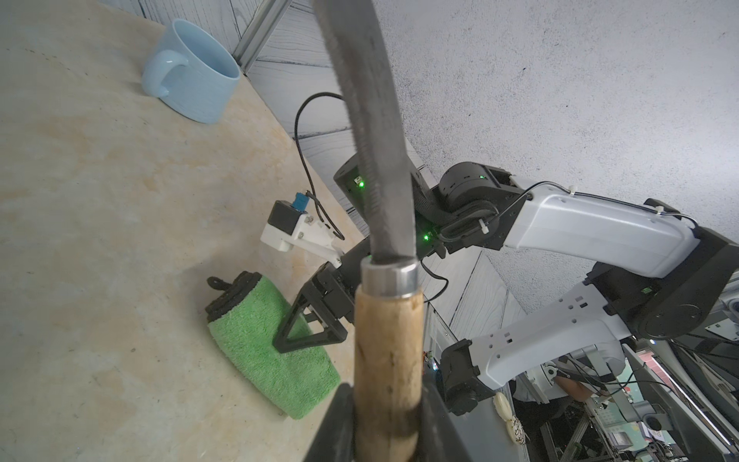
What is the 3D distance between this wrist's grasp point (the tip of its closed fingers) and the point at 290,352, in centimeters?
20.1

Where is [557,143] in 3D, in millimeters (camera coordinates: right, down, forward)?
(370, -194, 533)

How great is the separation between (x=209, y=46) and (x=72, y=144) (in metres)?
0.233

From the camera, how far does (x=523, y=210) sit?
244mm

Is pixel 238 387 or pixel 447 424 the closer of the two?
pixel 447 424

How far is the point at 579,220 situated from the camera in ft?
0.820

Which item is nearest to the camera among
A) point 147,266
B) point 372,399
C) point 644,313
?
point 372,399

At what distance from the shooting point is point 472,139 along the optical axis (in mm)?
573

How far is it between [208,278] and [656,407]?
932 mm

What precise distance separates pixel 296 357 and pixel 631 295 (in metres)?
0.389

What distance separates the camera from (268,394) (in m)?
0.262

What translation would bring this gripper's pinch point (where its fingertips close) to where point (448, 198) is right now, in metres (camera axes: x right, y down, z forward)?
(0.065, -0.089, 0.144)

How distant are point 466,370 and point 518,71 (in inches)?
21.16

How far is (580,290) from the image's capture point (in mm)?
359

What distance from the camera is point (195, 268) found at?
289 mm

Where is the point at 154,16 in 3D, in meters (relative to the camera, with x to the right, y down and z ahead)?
(-0.383, -0.363, 0.440)

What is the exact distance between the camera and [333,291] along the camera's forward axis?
0.789 ft

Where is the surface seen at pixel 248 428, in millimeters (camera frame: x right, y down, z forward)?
(-130, 172, 257)

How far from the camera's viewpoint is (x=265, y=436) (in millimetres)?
265

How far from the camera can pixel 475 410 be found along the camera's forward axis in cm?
65.8

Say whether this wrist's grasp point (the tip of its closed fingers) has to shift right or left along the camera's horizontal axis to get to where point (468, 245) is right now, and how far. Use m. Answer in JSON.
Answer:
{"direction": "right", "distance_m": 0.084}

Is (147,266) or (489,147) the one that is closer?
(147,266)

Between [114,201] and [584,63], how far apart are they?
0.738 m

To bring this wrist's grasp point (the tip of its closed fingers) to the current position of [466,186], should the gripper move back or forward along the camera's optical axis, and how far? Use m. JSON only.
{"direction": "forward", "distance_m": 0.138}

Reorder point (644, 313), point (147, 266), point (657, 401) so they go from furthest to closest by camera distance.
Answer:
1. point (657, 401)
2. point (644, 313)
3. point (147, 266)

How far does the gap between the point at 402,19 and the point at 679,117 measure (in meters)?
0.548

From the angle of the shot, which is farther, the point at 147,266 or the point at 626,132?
the point at 626,132
